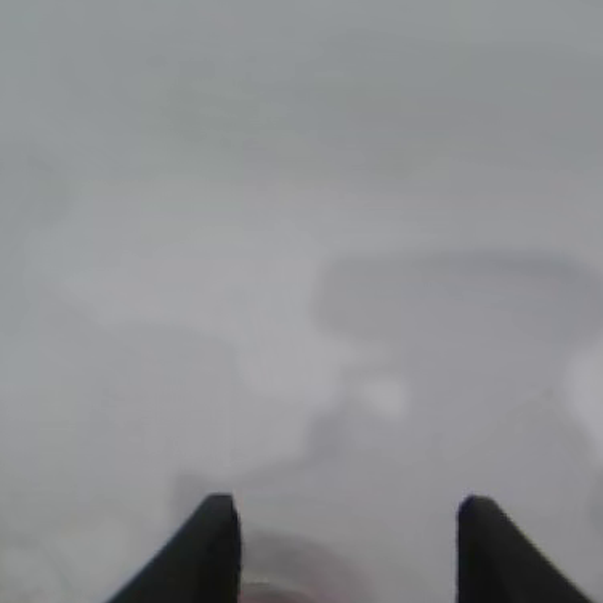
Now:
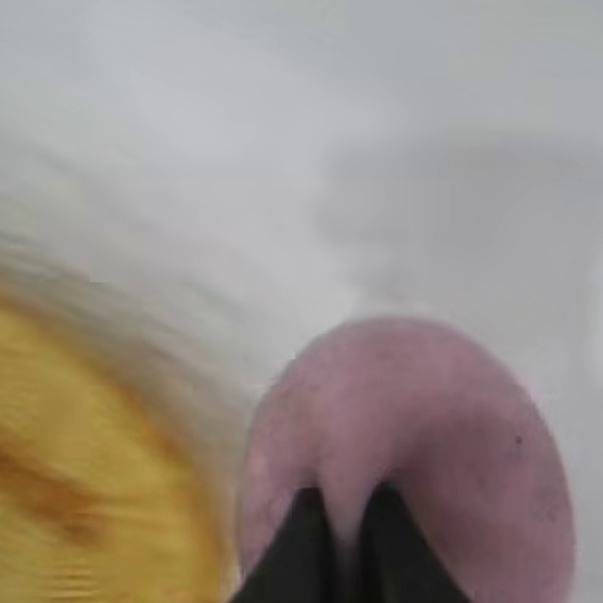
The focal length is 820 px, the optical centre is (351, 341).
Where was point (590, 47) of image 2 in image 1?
[205, 267]
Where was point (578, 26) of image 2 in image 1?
[191, 254]
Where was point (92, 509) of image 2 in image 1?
out of view
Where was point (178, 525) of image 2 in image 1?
out of view
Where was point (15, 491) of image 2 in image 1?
out of view
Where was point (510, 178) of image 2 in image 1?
[175, 383]
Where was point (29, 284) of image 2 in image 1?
out of view
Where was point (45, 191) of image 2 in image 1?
out of view
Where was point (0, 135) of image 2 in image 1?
out of view
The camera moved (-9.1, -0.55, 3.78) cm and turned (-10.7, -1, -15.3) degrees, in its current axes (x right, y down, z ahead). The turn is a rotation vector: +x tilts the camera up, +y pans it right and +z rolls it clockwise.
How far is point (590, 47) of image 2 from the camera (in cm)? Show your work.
In image 1: (205, 267)
Lens distortion: small
Corrected for the turn = (205, 267) rotated by (10.7, 1, 15.3) degrees = (261, 74)
Parallax in x = 261 − 590 = -329 px
Pixels from centre = 261 − 351 = -90 px
Depth = (focal length × move right − pixels from centre × move ahead) / parallax = (820 × (-9.1) − (-90) × 3.78) / (-329) = (-7462 − (-340.2)) / (-329) = -7121.8 / (-329) = 21.6 cm
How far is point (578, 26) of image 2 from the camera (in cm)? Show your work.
In image 1: (191, 254)
Lens distortion: small
Corrected for the turn = (191, 254) rotated by (10.7, 1, 15.3) degrees = (250, 57)
Parallax in x = 250 − 578 = -328 px
Pixels from centre = 250 − 351 = -101 px
Depth = (focal length × move right − pixels from centre × move ahead) / parallax = (820 × (-9.1) − (-101) × 3.78) / (-328) = (-7462 − (-381.78)) / (-328) = -7080.22 / (-328) = 21.6 cm
